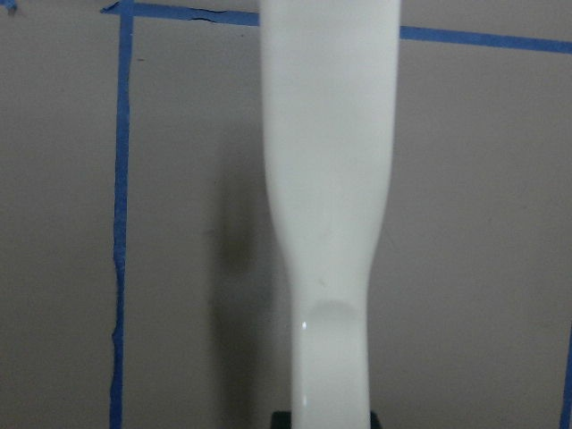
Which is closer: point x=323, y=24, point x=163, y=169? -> Point x=323, y=24
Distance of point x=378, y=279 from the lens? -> 14.0 inches
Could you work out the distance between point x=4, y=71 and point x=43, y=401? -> 10.3 inches
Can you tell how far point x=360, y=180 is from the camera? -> 5.2 inches
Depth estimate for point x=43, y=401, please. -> 13.2 inches
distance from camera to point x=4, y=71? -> 12.3 inches
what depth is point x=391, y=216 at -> 13.8 inches
